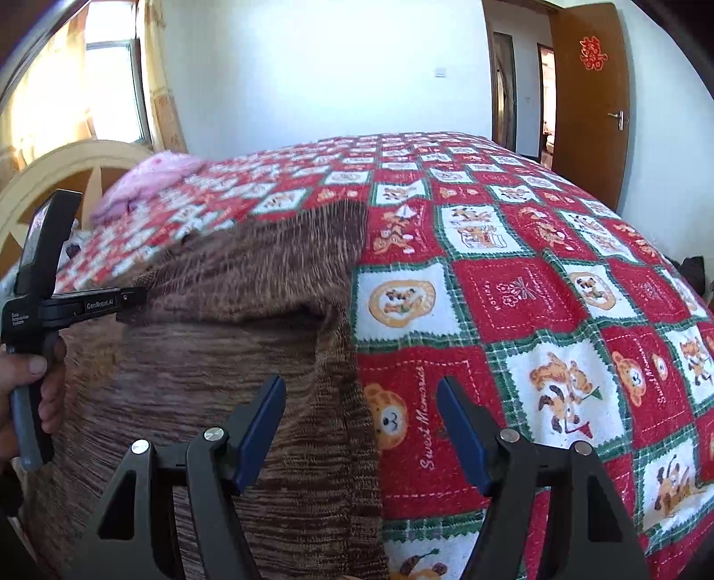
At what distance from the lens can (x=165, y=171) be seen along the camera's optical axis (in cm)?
97.1

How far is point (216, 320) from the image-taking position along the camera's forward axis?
0.633ft

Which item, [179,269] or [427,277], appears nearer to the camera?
[427,277]

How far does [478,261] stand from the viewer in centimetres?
22.5

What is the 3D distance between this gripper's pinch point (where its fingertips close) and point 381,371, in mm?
26

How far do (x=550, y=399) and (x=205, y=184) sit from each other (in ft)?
3.29

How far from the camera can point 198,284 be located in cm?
23.3

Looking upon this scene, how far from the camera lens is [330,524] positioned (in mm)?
88

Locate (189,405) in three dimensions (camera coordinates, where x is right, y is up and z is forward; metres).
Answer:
(-0.107, -0.062, 0.140)

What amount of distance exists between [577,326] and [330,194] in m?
0.37

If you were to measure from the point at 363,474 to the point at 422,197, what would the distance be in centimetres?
35.2

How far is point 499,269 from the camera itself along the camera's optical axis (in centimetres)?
21.3

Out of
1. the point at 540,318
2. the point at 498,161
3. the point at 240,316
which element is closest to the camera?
the point at 540,318

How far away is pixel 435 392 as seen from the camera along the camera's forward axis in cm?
13.8

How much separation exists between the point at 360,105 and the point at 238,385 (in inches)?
86.91

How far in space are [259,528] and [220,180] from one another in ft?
2.96

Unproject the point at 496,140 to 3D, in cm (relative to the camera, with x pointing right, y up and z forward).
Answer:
(114.8, 139.2, 178.1)

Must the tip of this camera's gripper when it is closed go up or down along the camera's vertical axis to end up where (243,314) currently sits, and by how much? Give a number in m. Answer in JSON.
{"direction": "up", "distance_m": 0.030}

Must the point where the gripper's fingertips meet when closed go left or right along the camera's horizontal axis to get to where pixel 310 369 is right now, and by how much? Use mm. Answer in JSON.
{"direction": "left", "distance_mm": 30}

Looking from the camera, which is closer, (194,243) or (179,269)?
(179,269)

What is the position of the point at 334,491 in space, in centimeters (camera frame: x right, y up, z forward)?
(-1.1, -8.0, 9.9)

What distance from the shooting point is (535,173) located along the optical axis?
469 mm

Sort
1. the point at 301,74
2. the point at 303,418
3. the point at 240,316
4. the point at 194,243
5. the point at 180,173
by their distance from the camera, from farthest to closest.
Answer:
1. the point at 301,74
2. the point at 180,173
3. the point at 194,243
4. the point at 240,316
5. the point at 303,418

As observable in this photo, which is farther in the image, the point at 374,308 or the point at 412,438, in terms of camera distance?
the point at 374,308

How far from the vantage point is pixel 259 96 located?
1.59m

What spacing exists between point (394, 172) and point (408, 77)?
72.06 inches

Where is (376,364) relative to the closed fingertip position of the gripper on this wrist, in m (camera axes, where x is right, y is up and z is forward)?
(0.009, 0.003, 0.028)
